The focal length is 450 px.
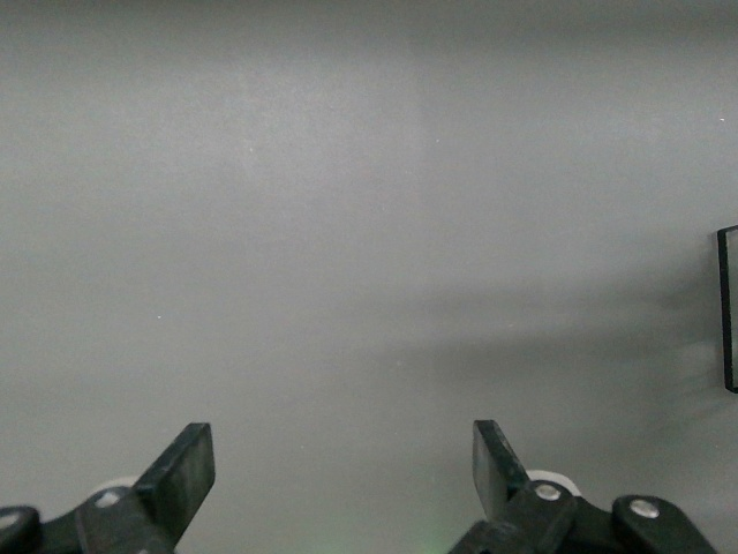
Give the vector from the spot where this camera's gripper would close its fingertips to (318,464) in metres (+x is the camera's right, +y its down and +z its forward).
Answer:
(-0.065, 0.195, 0.463)

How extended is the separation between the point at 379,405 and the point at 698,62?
22.71 inches

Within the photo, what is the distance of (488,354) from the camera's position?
1.955 ft

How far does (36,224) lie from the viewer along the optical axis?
1.855 feet

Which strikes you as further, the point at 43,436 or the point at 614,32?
the point at 43,436

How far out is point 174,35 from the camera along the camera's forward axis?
52.4 centimetres

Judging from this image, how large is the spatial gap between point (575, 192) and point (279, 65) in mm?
394

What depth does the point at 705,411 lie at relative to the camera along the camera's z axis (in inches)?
24.02

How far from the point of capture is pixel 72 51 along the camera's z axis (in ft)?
1.731

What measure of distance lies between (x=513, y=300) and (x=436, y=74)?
29.7cm

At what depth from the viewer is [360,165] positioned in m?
0.551

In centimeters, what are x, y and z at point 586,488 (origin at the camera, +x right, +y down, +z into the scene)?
(30.4, 29.4, 63.1)

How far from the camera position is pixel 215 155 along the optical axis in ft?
1.802

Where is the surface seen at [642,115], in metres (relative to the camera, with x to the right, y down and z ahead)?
(0.329, -0.202, 0.538)

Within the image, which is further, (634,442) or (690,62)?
(634,442)

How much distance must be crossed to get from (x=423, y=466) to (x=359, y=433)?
104 millimetres

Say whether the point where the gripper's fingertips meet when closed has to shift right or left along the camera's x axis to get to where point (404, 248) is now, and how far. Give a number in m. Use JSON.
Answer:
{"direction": "right", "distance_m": 0.050}

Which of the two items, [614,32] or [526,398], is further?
[526,398]

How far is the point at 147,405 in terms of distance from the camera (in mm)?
611

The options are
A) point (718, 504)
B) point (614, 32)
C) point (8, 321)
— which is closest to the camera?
point (614, 32)

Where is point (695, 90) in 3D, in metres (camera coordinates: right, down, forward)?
(0.389, -0.230, 0.533)

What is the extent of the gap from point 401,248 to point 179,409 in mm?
375

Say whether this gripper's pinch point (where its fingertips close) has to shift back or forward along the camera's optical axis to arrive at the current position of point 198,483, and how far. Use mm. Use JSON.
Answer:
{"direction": "back", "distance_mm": 25}

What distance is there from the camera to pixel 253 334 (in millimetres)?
592

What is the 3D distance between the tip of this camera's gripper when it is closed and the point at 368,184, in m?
0.432

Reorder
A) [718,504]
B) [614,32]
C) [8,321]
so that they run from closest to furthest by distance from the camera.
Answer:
[614,32] < [8,321] < [718,504]

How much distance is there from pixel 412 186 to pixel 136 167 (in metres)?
0.344
